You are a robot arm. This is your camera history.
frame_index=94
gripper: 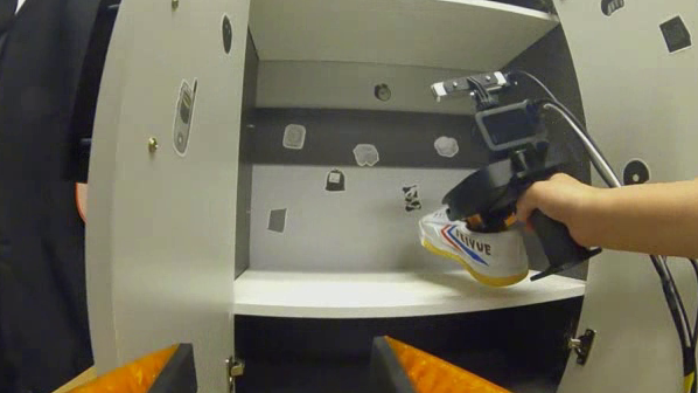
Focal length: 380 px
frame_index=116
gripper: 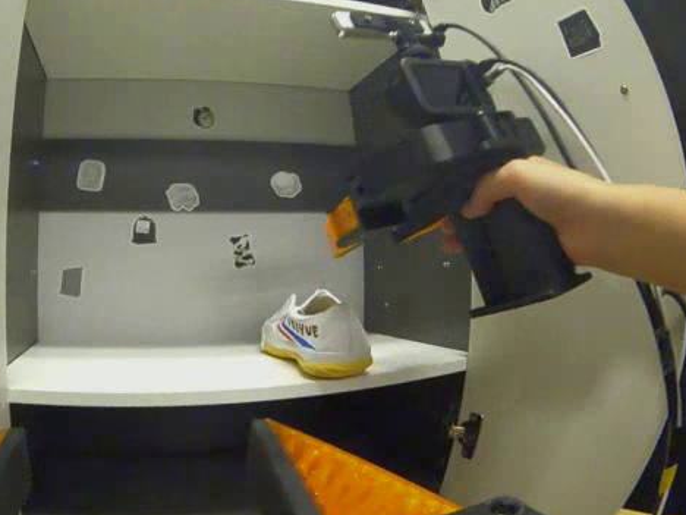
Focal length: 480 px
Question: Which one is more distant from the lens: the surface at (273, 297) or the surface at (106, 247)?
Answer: The surface at (273, 297) is the more distant one.

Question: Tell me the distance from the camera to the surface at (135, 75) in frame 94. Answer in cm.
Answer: Looks like 14.2 centimetres.

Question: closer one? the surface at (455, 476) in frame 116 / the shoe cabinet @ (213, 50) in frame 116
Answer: The surface at (455, 476) in frame 116, it seems.

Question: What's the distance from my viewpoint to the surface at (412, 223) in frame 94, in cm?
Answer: About 71.6 centimetres.

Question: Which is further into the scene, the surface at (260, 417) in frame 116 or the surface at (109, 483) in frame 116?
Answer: The surface at (260, 417) in frame 116 is farther.

